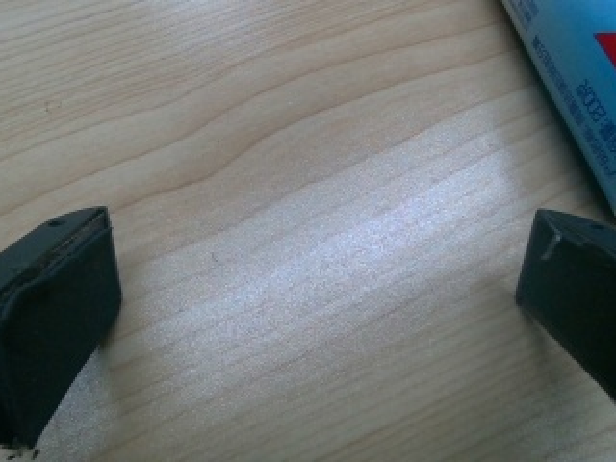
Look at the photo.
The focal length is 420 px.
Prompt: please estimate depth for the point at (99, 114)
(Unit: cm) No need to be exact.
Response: Around 12 cm.

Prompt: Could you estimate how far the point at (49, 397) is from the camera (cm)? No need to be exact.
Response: 7 cm.

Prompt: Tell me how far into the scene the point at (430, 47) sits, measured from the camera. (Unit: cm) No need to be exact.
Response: Close to 13 cm.

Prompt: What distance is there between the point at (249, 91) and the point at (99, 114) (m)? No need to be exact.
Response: Looks like 0.04 m.

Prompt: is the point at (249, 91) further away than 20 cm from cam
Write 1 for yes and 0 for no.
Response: 0

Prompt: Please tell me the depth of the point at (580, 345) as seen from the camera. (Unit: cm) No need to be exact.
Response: Roughly 7 cm from the viewpoint.

